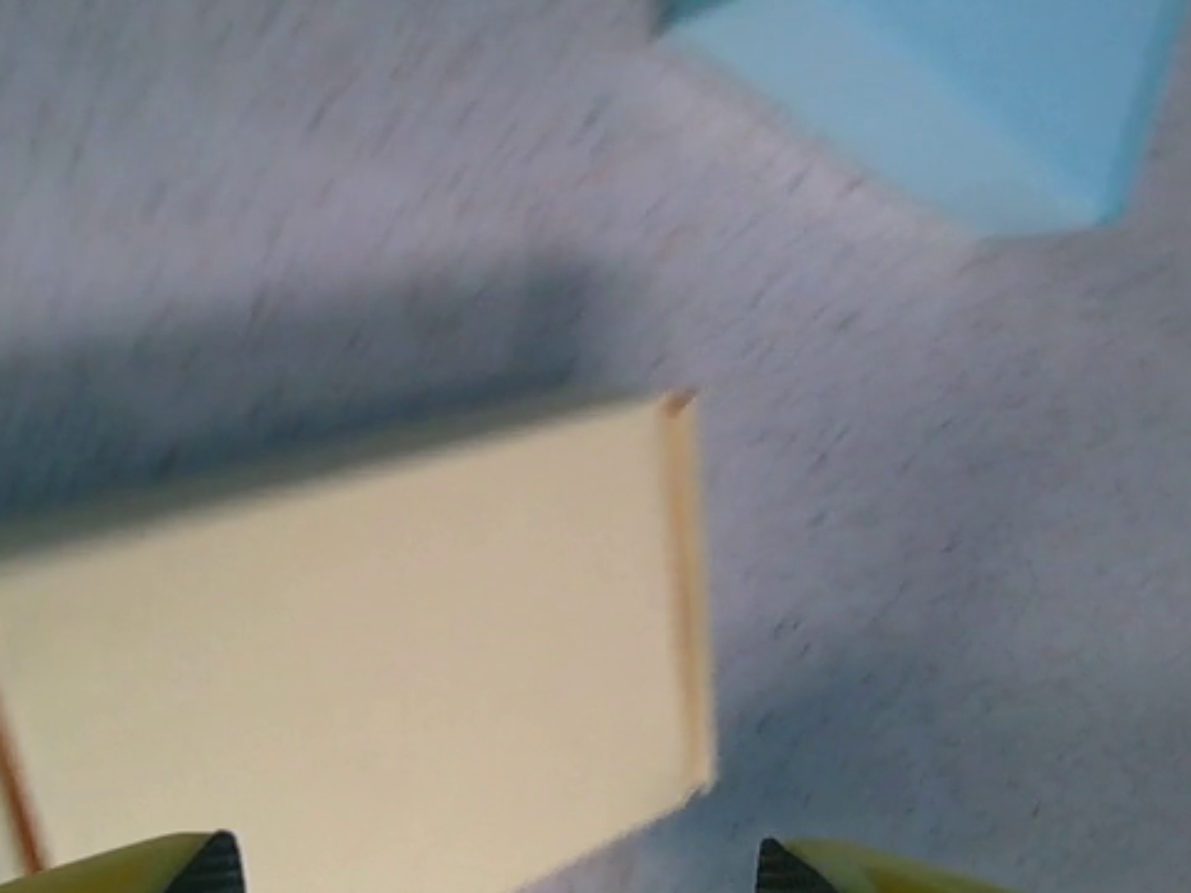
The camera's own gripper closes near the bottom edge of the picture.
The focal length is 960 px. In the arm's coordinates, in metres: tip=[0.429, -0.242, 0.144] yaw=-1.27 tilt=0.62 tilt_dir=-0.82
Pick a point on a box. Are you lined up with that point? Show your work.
Box: at (341, 682)
Going straight down, the gripper lands at: (225, 635)
Offset right in the picture ≈ 0.021 m
Offset up in the picture ≈ -0.013 m
Picture right, in the arm's axes = (cos(yaw), sin(yaw)) = (cos(-1.27), sin(-1.27)) = (0.296, -0.955)
Picture up, in the arm's axes = (-sin(yaw), cos(yaw)) = (0.955, 0.296)
Move = offset right × picture right + offset up × picture up = 0.021 × (0.296, -0.955) + (-0.013) × (0.955, 0.296) = (-0.006, -0.024) m
New position = tip + move = (0.429, -0.242) + (-0.006, -0.024) = (0.423, -0.266) m
Distance to move = √((-0.006)² + (-0.024)²) = 0.025 m
Lined up (within 0.02 m)? 0.025 ≥ 0.02, so no
